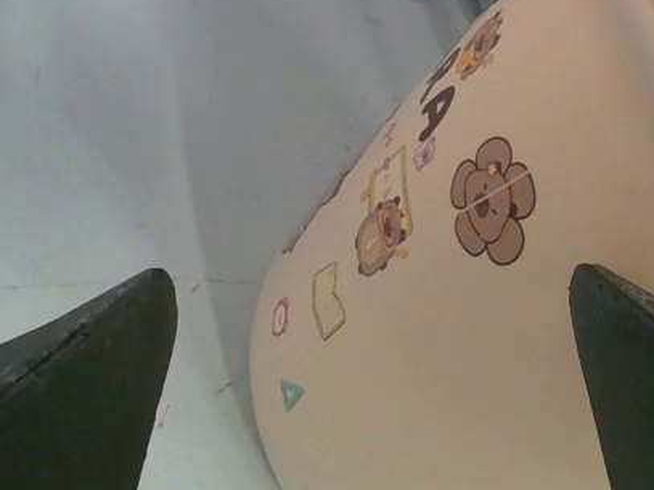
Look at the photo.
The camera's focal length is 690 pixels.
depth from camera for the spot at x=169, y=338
15.3 centimeters
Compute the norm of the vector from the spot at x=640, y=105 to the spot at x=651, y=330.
4.9 centimeters
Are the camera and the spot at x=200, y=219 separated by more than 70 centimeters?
No
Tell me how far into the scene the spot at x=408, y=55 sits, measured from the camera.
50.0 centimeters
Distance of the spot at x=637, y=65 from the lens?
12.6 centimeters
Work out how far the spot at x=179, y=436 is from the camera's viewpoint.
28.9 centimeters
